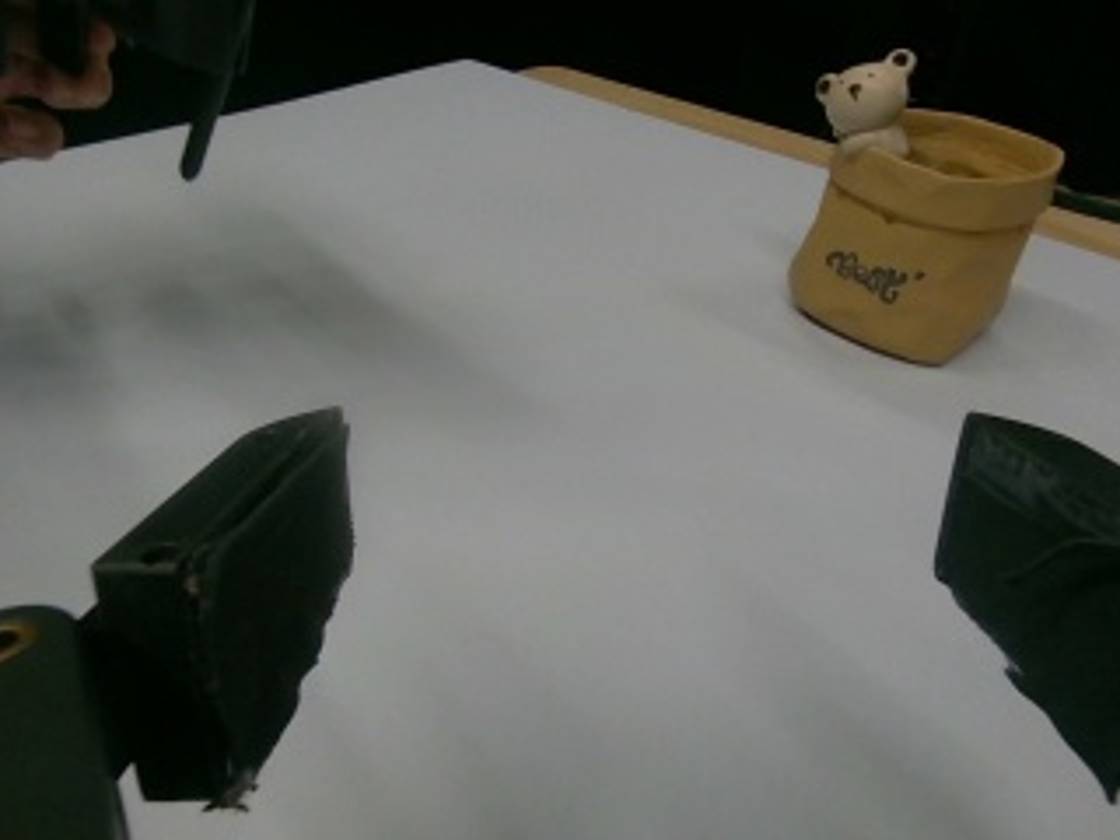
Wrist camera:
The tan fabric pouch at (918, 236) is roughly 7 cm across.
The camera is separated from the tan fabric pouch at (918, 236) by 27 cm.
